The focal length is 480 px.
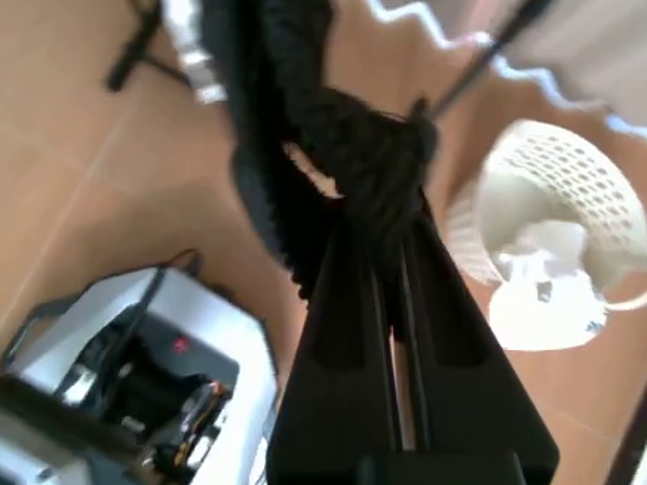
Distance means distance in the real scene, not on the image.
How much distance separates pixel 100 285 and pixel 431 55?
1.052 metres

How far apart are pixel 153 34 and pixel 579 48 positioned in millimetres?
1115

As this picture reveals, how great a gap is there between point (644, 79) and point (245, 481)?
1.315 meters

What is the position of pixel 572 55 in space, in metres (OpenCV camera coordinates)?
(0.650, -0.489, 1.224)

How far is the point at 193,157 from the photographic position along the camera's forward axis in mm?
1310

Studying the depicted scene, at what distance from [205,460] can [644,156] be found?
4.788 ft

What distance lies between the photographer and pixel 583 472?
1342 millimetres

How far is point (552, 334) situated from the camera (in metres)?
1.010

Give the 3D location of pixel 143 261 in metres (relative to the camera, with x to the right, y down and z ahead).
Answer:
(-0.468, 0.050, 1.282)

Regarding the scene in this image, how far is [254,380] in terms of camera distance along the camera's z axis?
1.036m

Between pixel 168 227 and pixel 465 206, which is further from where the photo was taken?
pixel 168 227

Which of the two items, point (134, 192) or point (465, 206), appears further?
point (134, 192)

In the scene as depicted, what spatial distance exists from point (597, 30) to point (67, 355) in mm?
1370

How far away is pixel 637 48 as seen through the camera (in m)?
1.046

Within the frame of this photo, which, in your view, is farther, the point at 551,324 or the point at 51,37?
the point at 51,37

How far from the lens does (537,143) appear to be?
1.100 metres

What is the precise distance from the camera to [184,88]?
1312mm

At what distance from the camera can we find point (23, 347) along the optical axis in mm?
1026

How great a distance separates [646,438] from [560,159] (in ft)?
2.709

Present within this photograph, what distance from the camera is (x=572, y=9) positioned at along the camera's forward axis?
3.420 feet

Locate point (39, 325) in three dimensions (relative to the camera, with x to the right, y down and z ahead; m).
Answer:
(-0.596, 0.175, 1.038)
